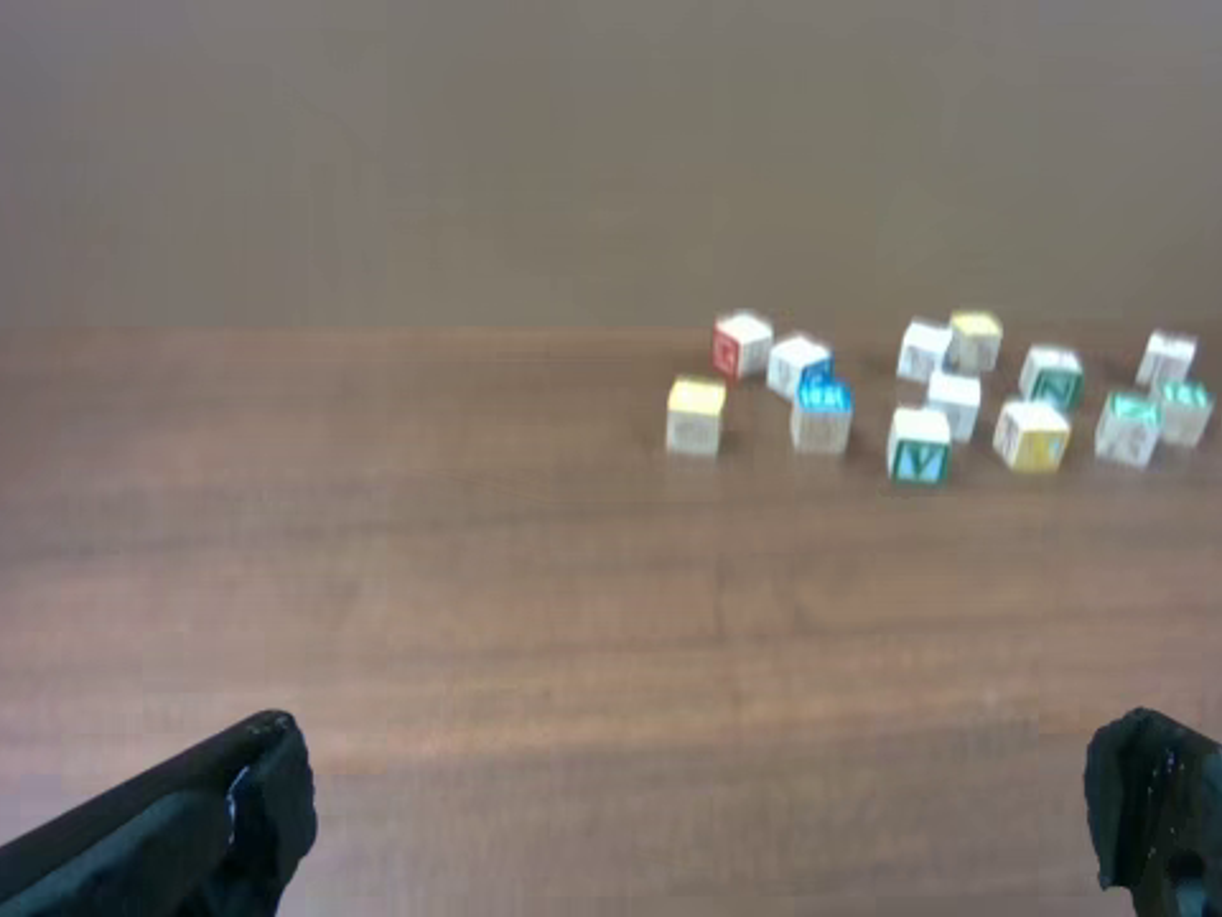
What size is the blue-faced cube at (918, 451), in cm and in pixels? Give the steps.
Physical size ~ 4.2 cm
Edge pixels: (916, 481), (922, 408)
Size in the image = sqrt((922 - 916)**2 + (481 - 408)**2) = 73 px
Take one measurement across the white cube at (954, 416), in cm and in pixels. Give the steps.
Physical size ~ 3.9 cm
Edge pixels: (954, 375), (954, 439)
Size in the image = 439 - 375 = 64 px
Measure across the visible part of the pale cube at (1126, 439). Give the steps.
Physical size ~ 4.1 cm
Edge pixels: (1120, 463), (1137, 396)
Size in the image = sqrt((1137 - 1120)**2 + (463 - 396)**2) = 69 px
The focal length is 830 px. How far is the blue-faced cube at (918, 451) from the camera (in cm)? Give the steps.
Distance = focal length * physical size / size in the image = 830 * 4.2 / 73 = 47.8 cm
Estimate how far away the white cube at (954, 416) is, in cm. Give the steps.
Distance = focal length * physical size / size in the image = 830 * 3.9 / 64 = 50.6 cm
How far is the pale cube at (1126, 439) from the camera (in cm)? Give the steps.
Distance = focal length * physical size / size in the image = 830 * 4.1 / 69 = 49.3 cm
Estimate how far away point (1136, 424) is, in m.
0.489
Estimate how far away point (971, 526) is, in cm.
43.5
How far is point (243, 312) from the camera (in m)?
0.585
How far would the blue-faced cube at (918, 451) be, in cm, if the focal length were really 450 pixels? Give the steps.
Distance = focal length * physical size / size in the image = 450 * 4.2 / 73 = 25.9 cm
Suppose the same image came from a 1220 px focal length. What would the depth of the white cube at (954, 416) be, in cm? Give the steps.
Distance = focal length * physical size / size in the image = 1220 * 3.9 / 64 = 74.3 cm
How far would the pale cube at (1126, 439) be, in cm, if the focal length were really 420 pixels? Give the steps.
Distance = focal length * physical size / size in the image = 420 * 4.1 / 69 = 25.0 cm
